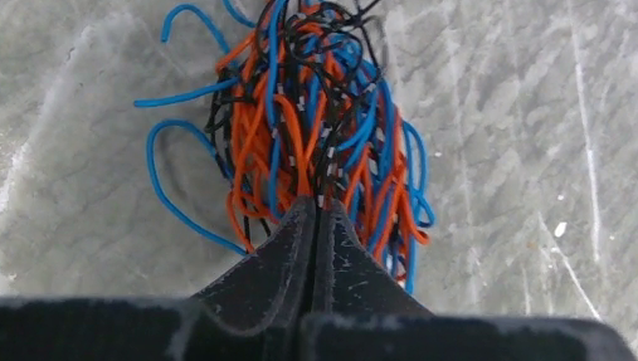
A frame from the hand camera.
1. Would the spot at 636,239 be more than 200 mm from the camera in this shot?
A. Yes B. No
A
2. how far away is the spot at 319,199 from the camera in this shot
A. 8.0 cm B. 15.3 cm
B
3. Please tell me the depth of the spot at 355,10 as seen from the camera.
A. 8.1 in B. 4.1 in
A
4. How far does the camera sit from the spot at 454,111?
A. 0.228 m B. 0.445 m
A
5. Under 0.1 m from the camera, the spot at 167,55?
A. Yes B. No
B
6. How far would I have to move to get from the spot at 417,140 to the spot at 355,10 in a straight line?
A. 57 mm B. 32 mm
A
